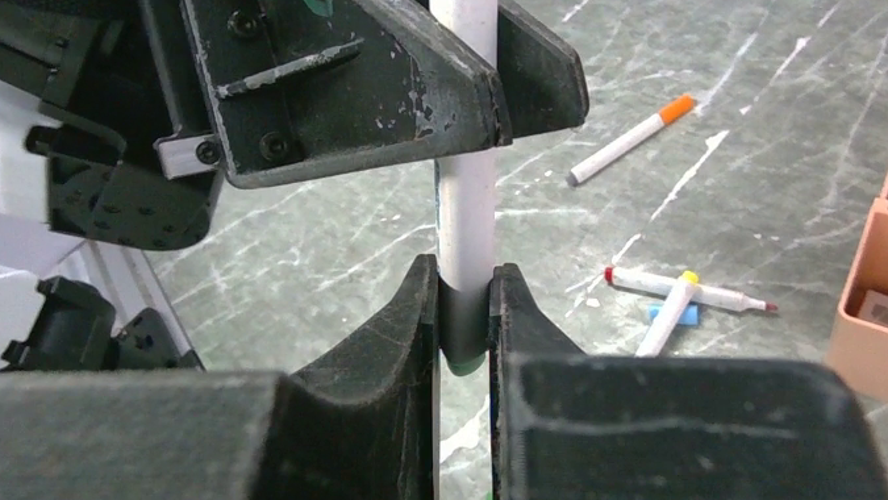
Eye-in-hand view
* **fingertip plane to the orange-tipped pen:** 26.1 centimetres
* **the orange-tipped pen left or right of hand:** Right
